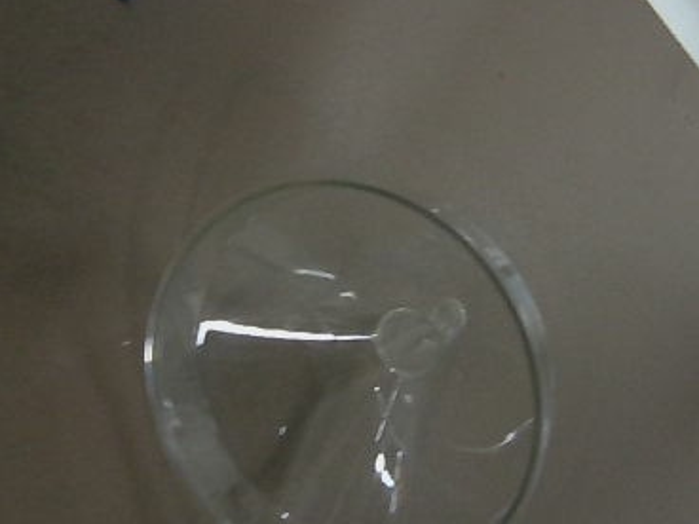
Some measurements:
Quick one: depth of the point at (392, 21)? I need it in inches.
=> 13.3
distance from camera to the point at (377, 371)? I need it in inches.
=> 12.1
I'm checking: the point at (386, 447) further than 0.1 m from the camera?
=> Yep
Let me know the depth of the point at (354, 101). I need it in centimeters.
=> 32.3
